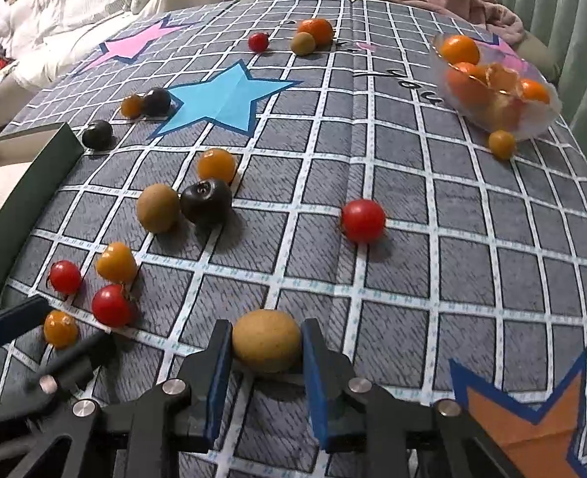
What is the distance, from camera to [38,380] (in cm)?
7.6

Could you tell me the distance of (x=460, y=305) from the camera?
0.129 m

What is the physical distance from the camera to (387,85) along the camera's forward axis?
233 millimetres

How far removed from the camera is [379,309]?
0.132 meters

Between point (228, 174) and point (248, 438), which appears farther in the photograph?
point (228, 174)

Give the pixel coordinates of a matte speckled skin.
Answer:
(267, 347)

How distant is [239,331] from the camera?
10.5cm

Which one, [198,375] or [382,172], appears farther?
[382,172]

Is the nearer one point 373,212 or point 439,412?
point 439,412

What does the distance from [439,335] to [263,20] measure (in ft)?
1.446

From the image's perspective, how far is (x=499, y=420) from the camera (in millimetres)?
97

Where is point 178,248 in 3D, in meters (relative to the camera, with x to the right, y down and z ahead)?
(-0.062, 0.005, 0.154)

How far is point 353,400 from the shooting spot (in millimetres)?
71

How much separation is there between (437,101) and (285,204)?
0.172 m

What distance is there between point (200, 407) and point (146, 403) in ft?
0.046

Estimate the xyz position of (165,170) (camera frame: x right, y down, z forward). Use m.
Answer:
(-0.085, -0.047, 0.187)

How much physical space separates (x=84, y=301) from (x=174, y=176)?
0.097 metres

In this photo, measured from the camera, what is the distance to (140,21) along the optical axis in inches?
18.23
